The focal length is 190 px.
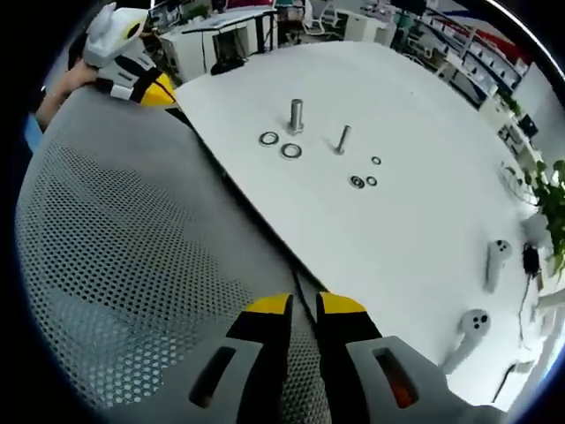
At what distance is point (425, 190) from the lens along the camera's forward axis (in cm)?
29.0

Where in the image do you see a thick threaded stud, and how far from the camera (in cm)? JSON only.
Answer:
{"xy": [296, 115], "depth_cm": 28.4}

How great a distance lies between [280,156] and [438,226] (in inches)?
11.95

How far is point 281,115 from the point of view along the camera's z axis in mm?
342

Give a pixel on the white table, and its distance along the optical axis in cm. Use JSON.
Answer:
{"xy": [424, 106], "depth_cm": 42.1}

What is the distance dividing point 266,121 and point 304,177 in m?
0.151

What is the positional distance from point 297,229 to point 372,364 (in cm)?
21.2

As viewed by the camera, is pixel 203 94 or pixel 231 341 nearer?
pixel 231 341

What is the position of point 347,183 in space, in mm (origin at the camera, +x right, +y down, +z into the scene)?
(80, -45, 284)

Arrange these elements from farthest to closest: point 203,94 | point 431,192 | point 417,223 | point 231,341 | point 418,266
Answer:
point 203,94, point 431,192, point 417,223, point 418,266, point 231,341

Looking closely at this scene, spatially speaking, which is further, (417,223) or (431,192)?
(431,192)

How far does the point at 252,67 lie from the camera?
1.463 feet

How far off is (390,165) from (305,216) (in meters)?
0.190

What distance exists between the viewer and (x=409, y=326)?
0.199 metres

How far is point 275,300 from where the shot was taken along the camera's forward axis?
0.096 meters

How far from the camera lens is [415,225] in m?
0.261

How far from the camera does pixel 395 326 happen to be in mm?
201

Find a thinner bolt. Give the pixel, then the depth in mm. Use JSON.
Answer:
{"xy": [342, 139], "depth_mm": 277}

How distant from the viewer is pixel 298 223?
0.255 meters

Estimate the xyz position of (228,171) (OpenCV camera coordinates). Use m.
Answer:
(-0.110, -0.065, 0.285)
